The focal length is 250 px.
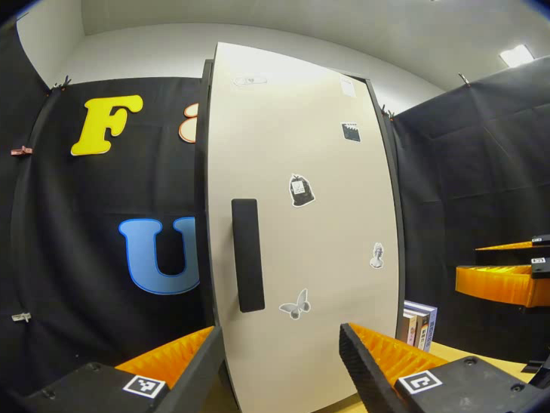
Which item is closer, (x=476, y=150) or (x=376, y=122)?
(x=376, y=122)

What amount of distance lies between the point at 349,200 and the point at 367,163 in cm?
10.1

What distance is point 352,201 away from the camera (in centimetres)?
40.5

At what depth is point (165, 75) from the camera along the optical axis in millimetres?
895

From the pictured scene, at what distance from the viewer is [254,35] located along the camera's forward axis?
120.5 cm

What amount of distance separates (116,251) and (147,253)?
117mm

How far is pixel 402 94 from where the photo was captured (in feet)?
5.22

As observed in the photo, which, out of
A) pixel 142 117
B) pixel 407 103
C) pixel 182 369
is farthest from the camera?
pixel 407 103

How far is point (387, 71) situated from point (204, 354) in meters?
2.31

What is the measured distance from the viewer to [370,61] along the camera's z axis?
1.57m

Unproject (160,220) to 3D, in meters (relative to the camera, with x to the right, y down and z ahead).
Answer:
(-0.390, 0.053, 0.755)

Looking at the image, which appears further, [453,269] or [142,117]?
[453,269]

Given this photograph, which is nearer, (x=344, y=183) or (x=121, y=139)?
(x=344, y=183)

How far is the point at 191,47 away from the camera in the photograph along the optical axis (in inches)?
38.99

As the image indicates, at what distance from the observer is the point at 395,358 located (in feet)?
0.29

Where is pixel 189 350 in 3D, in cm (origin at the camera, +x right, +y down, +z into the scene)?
(-4.8, 9.1, 10.6)

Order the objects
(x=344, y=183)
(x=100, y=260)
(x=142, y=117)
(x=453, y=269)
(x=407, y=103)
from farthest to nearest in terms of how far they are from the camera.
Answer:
1. (x=407, y=103)
2. (x=453, y=269)
3. (x=142, y=117)
4. (x=100, y=260)
5. (x=344, y=183)

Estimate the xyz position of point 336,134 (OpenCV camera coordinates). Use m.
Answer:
(0.112, -0.153, 0.419)

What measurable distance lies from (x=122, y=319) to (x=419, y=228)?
151.1 cm

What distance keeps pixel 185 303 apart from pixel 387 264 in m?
0.66

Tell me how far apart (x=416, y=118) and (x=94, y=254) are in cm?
178.7

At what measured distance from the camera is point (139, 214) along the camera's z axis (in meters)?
0.73

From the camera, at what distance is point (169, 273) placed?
72.8cm
